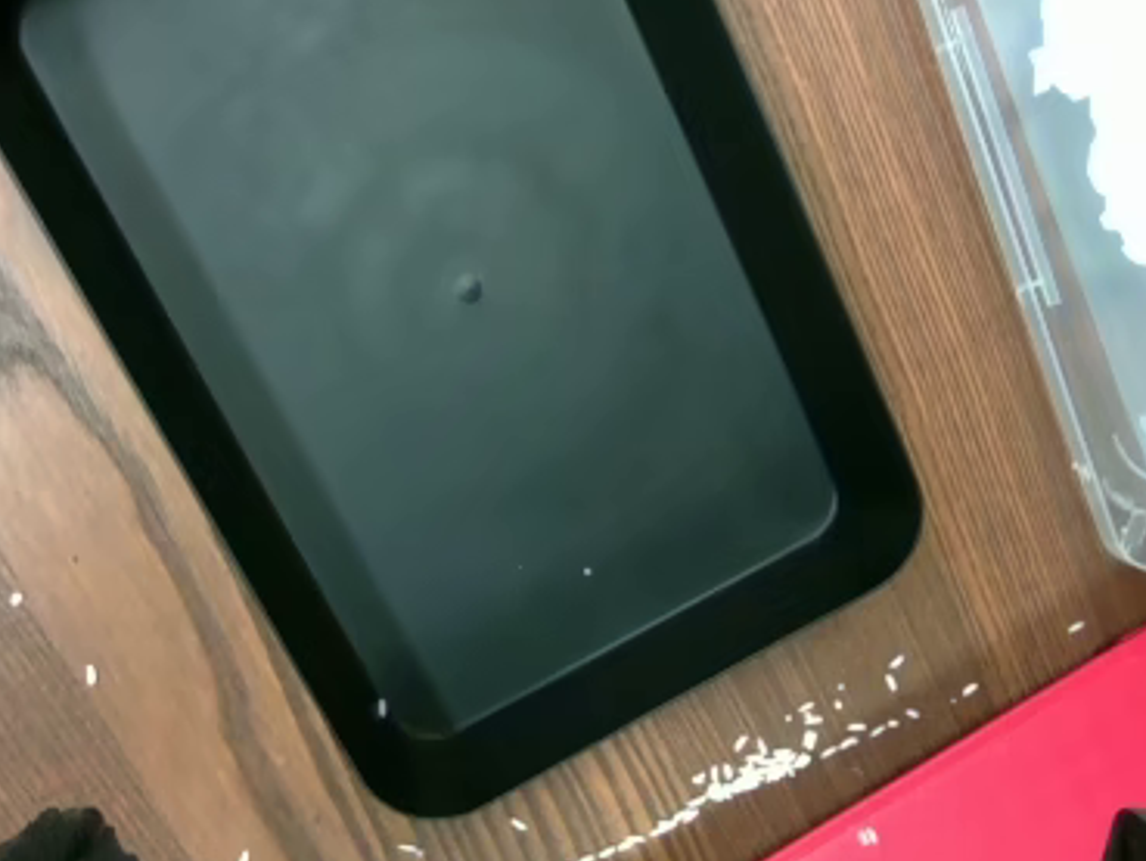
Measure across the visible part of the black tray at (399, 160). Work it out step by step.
Actual size: about 20.8 cm
Edge pixels: (149, 403), (744, 74)
Apparent size = sqrt((744 - 149)^2 + (403 - 74)^2) = 680 px
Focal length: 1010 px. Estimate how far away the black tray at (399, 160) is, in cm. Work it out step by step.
Depth = focal length * actual size / apparent size = 1010 * 20.8 / 680 = 30.9 cm
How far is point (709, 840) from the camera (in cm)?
35.4
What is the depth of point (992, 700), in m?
0.372
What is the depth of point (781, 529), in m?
0.342
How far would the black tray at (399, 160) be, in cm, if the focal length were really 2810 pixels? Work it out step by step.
Depth = focal length * actual size / apparent size = 2810 * 20.8 / 680 = 86.0 cm
